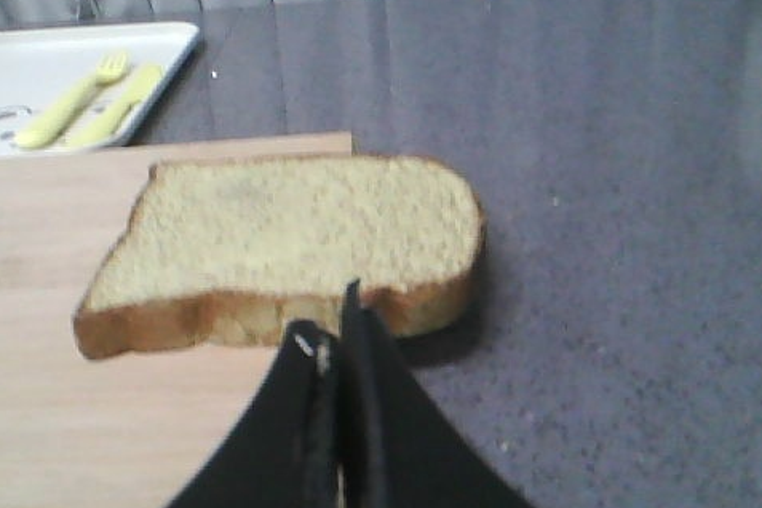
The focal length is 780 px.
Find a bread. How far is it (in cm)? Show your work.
Location: (238, 248)
Edges: (101, 263), (483, 234)
Size in the image = √((483 − 101)² + (263 − 234)²) = 383 px
Real size ≈ 14.0 cm
Depth = focal length × real size / size in the image = 780 × 14.0 / 383 = 28.5 cm
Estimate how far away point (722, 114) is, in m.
0.440
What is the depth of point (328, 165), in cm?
34.6
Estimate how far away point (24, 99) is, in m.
0.562
